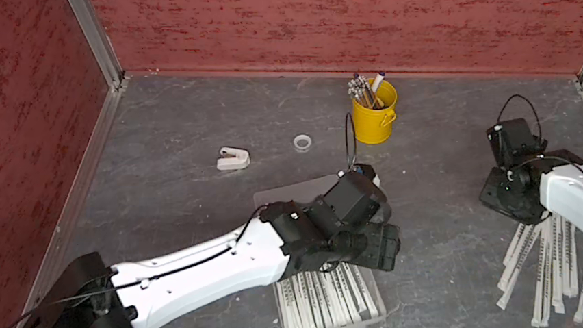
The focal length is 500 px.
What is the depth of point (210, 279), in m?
0.492
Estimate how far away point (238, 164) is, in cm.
104.2
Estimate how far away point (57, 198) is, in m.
1.026
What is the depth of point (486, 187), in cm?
85.3
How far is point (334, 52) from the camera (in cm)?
121.9
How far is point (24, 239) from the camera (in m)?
0.921
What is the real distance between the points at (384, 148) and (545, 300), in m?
0.424
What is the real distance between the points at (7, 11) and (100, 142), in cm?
36.7
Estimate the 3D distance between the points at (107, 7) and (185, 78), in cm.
23.9
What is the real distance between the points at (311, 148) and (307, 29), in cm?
28.3
